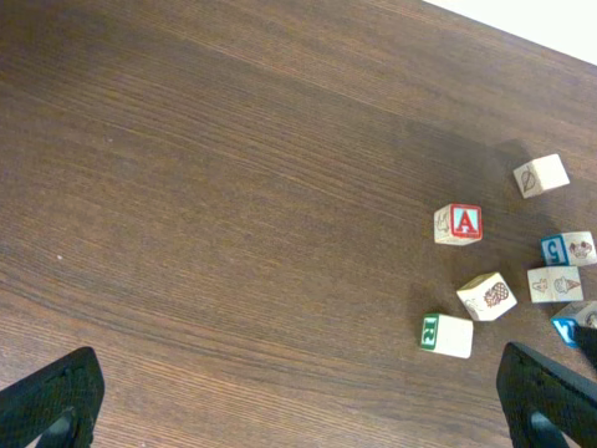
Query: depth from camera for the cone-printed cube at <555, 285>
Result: 14 inches, roughly.
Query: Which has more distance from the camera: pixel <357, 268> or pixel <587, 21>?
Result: Pixel <587, 21> is further.
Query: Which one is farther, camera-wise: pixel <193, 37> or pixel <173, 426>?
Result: Probably pixel <193, 37>.
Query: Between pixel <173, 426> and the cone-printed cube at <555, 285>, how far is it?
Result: Around 13 inches.
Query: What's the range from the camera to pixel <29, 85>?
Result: That's 14 inches.
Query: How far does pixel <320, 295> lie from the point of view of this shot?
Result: I'd estimate 14 inches.
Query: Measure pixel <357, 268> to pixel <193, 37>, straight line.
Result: Roughly 11 inches in a straight line.
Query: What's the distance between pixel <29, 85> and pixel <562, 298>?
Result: Close to 20 inches.
